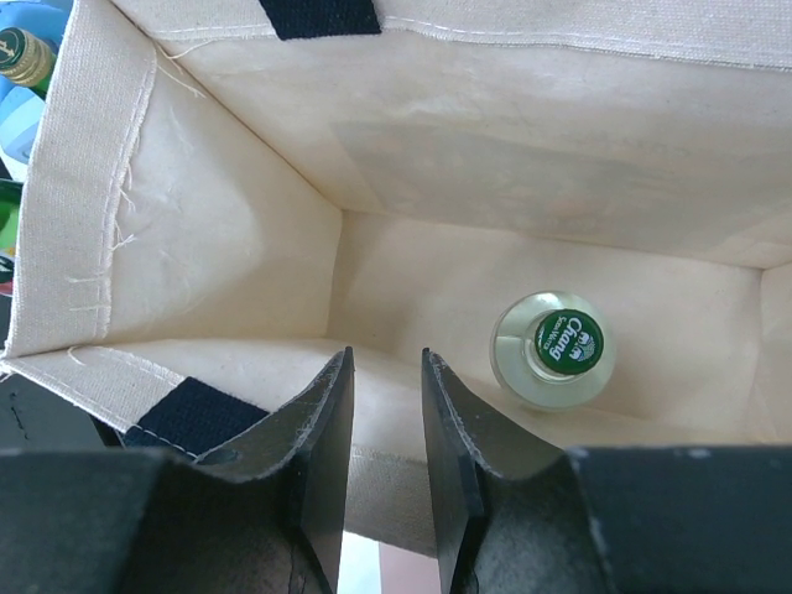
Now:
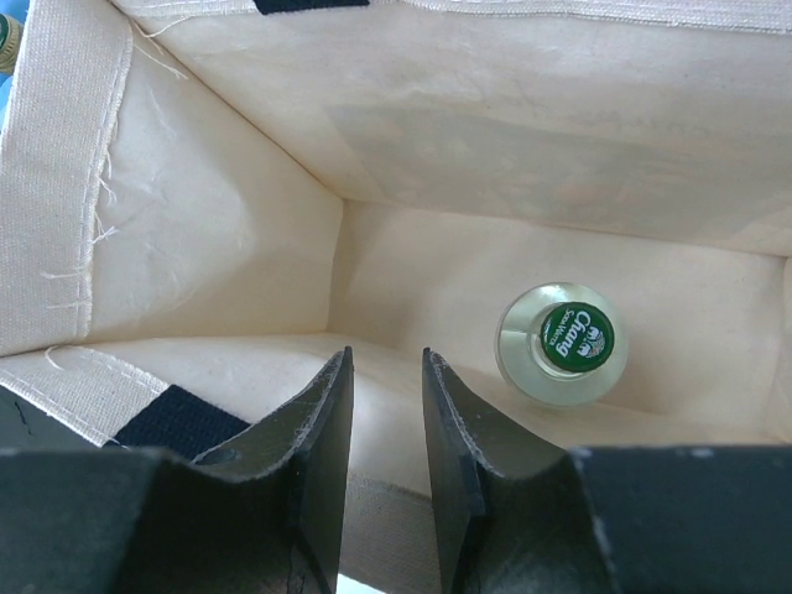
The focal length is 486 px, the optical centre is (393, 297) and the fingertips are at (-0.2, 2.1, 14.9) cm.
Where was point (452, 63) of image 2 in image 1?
[454, 86]
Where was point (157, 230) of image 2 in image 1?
[172, 238]
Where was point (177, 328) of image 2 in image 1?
[189, 330]
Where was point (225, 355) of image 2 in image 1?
[236, 353]
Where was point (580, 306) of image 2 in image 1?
[572, 312]
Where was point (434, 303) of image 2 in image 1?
[430, 310]
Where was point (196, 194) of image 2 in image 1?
[208, 205]
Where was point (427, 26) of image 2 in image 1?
[433, 53]
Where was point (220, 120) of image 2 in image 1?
[231, 135]
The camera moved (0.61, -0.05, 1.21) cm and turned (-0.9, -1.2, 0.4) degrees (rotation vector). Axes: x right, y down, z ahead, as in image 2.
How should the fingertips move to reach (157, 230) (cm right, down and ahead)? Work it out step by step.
Same point in image 1: (172, 238)
Lens distortion: small
Corrected for the turn = (172, 238) rotated by (0.9, 1.2, -0.4) degrees = (183, 232)
Parallax in x = 183 - 157 = 26 px
Pixels from centre = 183 - 393 = -210 px
Depth = (focal length · move right - pixels from centre · move ahead) / parallax = (486 · 0.61 - (-210) · 1.21) / 26 = (296.46 - (-254.1)) / 26 = 550.56 / 26 = 21.2 cm
Right of the camera = (x - centre x) · depth / focal length = (157 - 393) · 21.2 / 486 = -10.3 cm
Down from the camera = (y - centre y) · depth / focal length = (230 - 297) · 21.2 / 486 = -2.9 cm
From the fingertips = (right, down, depth) - fingertips = (-10.3, -2.9, 21.2) - (-0.2, 2.1, 14.9) = (-10.1, -5.0, 6.3) cm
Would closing now pinch that exact spot? no
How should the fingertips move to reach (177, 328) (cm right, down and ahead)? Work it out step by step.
Same point in image 1: (189, 330)
Lens distortion: small
Corrected for the turn = (189, 330) rotated by (0.9, 1.2, -0.4) degrees = (201, 323)
Parallax in x = 201 - 177 = 24 px
Pixels from centre = 201 - 393 = -192 px
Depth = (focal length · move right - pixels from centre · move ahead) / parallax = (486 · 0.61 - (-192) · 1.21) / 24 = (296.46 - (-232.32)) / 24 = 528.78 / 24 = 22.0 cm
Right of the camera = (x - centre x) · depth / focal length = (177 - 393) · 22.0 / 486 = -9.8 cm
Down from the camera = (y - centre y) · depth / focal length = (328 - 297) · 22.0 / 486 = 1.4 cm
From the fingertips = (right, down, depth) - fingertips = (-9.8, 1.4, 22.0) - (-0.2, 2.1, 14.9) = (-9.6, -0.7, 7.1) cm
Would closing now pinch that exact spot? no
